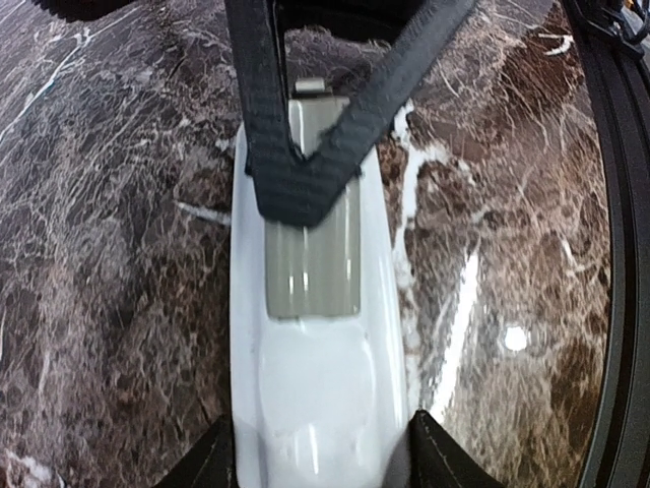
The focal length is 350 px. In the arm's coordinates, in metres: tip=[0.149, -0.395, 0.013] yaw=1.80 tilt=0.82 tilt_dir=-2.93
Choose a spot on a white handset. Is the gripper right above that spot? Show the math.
White handset: at (310, 407)
Going straight down, the gripper lands at: (324, 430)
Offset right in the picture ≈ -0.003 m
Offset up in the picture ≈ 0.008 m
Picture right, in the arm's axes = (cos(yaw), sin(yaw)) = (cos(1.80), sin(1.80)) = (-0.227, 0.974)
Picture up, in the arm's axes = (-sin(yaw), cos(yaw)) = (-0.974, -0.227)
Move = offset right · picture right + offset up · picture up = -0.003 · (-0.227, 0.974) + 0.008 · (-0.974, -0.227) = (-0.007, -0.005) m
Target = tip + move = (0.149, -0.395) + (-0.007, -0.005) = (0.142, -0.400) m
Distance to move = √((-0.007)² + (-0.005)²) = 0.009 m
Lined up (within 0.02 m)? 0.009 < 0.02, so yes
